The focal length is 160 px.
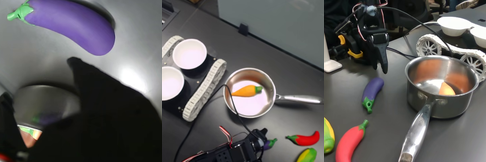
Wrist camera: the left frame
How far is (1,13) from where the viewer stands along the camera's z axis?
0.622ft

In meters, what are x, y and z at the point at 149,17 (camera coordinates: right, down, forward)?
(0.086, -0.079, 0.167)

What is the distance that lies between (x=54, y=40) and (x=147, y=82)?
0.157 meters

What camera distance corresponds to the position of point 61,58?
0.229 metres

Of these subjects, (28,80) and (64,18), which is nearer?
(64,18)

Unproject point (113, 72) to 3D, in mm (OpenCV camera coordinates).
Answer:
(49, -13, 232)

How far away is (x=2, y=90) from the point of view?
29.7cm

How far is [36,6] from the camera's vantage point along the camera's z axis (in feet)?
0.520

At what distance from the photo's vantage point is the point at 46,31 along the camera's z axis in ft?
0.666

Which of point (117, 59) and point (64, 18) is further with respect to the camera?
point (117, 59)

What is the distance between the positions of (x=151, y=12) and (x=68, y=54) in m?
0.131

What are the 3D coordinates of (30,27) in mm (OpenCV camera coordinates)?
(-71, -76, 202)

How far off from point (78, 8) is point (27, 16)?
0.201 ft

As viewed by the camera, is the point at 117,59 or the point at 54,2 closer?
the point at 54,2

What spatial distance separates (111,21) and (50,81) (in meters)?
0.141

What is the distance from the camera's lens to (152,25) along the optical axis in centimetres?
17.2

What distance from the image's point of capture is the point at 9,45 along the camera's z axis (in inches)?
8.88

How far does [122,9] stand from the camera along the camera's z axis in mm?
167

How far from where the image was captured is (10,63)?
0.819 ft

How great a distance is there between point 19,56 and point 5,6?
8.7 centimetres

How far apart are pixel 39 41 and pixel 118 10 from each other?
0.384ft
